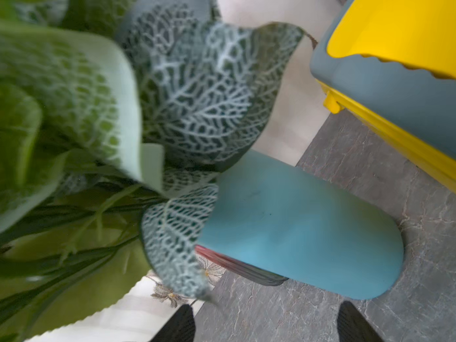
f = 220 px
Q1. Gripper needs to face the big green leaf seen at x=172, y=222. What's the shift across and up/down?
A1. In the plane perpendicular to the gripper's axis, the tool must move to align with the big green leaf seen at x=172, y=222 by 4.1 centimetres left and 3.1 centimetres up.

Q2. Along the approach direction, how far is the blue vase past the fingertips?
A2. The fingertips would draw even with the blue vase after a forward move of 6.8 centimetres.

Q3. Relative to the gripper, how far over to the left or right is the blue vase?
A3. The arm's lateral step to align the jaws with the blue vase is 1.7 centimetres right.

Q4. Would the gripper still be short of the big green leaf seen at x=172, y=222 after advancing 1 centimetre in the direction it points?
A4. Yep.

